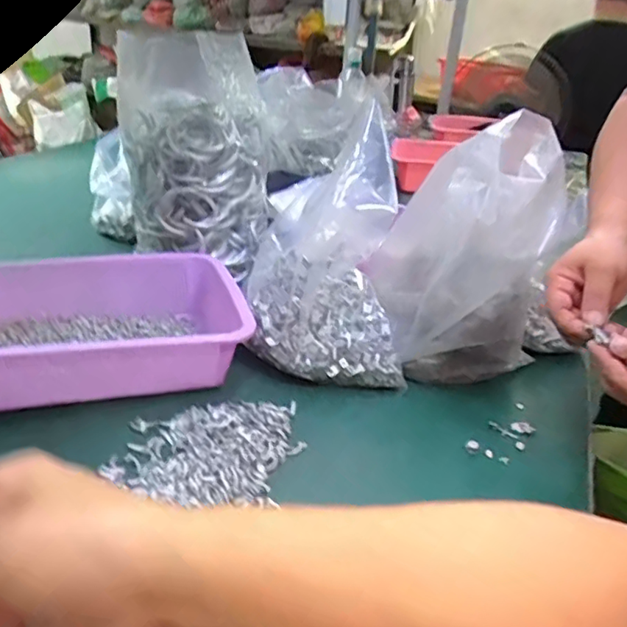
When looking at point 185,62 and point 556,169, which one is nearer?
point 556,169

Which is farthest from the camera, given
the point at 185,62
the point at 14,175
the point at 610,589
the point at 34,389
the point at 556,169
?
the point at 14,175

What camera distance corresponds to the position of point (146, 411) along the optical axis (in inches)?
22.41

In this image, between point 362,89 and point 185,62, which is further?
point 362,89

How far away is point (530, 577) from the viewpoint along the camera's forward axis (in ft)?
0.727

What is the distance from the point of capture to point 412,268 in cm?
66.4

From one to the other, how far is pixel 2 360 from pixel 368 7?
246.1 cm

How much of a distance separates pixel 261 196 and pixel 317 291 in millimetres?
185

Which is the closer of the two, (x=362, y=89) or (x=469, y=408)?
(x=469, y=408)

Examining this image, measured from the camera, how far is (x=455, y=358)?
2.105ft

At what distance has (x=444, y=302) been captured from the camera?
2.048ft

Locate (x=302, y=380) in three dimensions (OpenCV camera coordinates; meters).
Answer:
(-0.012, 0.072, 0.626)

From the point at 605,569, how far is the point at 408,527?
7.5 centimetres

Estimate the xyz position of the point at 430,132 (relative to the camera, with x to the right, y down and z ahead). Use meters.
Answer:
(0.304, -0.473, 1.519)

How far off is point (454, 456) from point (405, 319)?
16.6cm

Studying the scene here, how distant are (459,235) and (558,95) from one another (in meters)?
1.543

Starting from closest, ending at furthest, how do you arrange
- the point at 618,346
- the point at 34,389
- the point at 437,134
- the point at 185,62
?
the point at 618,346, the point at 34,389, the point at 185,62, the point at 437,134

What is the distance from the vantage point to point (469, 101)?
2140 millimetres

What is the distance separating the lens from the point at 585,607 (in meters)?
0.217

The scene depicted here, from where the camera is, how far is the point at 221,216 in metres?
0.754

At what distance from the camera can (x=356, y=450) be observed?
55.1 centimetres

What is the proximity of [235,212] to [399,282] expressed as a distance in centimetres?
23.9

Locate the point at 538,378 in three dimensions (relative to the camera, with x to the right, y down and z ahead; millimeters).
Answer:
(257, 74, 665)
